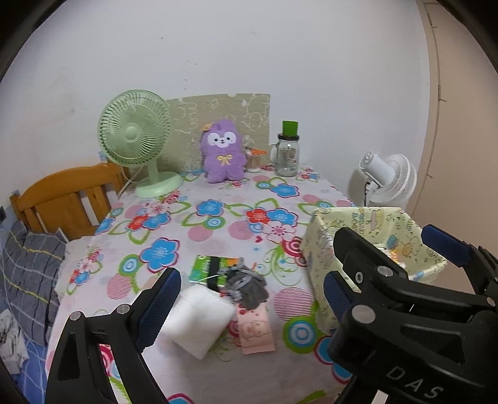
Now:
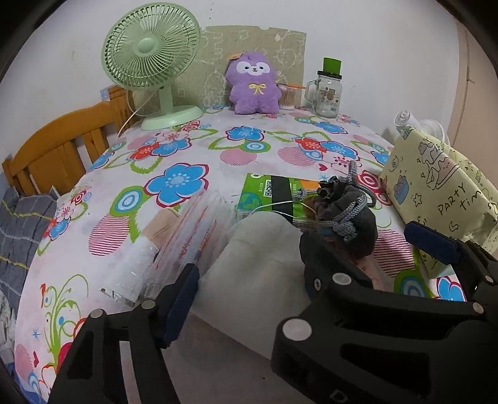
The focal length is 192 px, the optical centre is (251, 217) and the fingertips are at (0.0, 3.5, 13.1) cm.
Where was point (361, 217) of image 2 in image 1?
[246, 287]
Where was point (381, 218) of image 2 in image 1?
[291, 279]
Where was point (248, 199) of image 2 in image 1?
[194, 274]
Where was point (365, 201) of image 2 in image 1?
[251, 278]
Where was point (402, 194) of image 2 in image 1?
[310, 263]
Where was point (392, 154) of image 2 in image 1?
[308, 229]
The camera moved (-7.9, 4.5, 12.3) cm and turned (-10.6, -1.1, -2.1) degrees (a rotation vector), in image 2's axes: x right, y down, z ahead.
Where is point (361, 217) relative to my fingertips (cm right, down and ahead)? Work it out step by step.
Same point in image 1: (246, 287)
Lens distortion: too large to triangulate
Estimated depth: about 11.4 cm
Right of the camera: about 7.4 cm
Down from the camera: about 0.0 cm
From the fingertips = (right, down, depth) - fingertips = (7.4, 0.0, 11.4) - (0.0, 3.5, 13.1) = (7.4, -3.5, -1.7) cm
Between the fingers? no
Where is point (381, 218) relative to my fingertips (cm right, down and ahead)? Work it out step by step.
Same point in image 1: (291, 279)
Lens distortion: too large to triangulate
Estimated depth: about 18.1 cm
Right of the camera: about 14.8 cm
Down from the camera: about 0.2 cm
From the fingertips = (right, down, depth) - fingertips = (14.8, 0.2, 18.1) - (0.0, 3.5, 13.1) = (14.8, -3.3, 5.0) cm
Between the fingers? no
